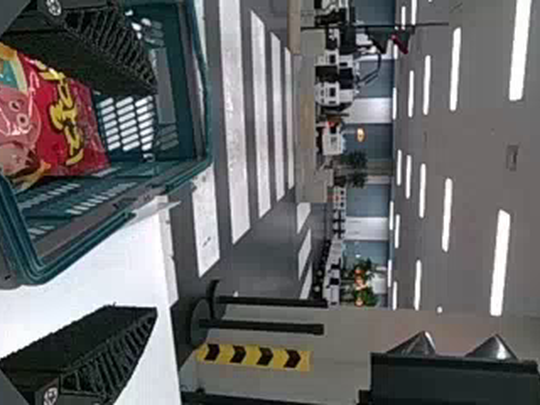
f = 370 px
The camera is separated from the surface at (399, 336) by 2603 millimetres.
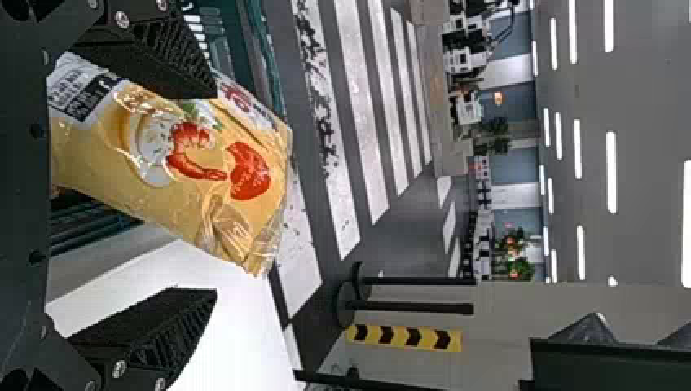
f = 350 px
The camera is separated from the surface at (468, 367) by 2253 millimetres.
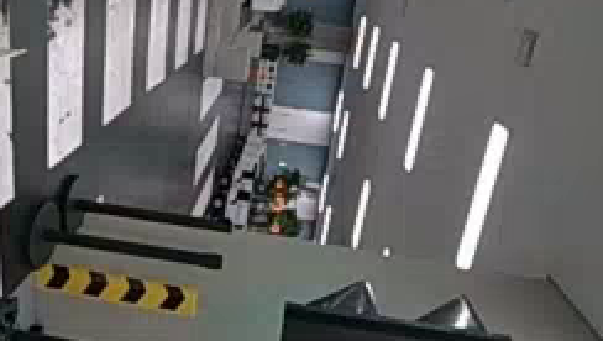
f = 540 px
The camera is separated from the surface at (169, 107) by 4905 millimetres.
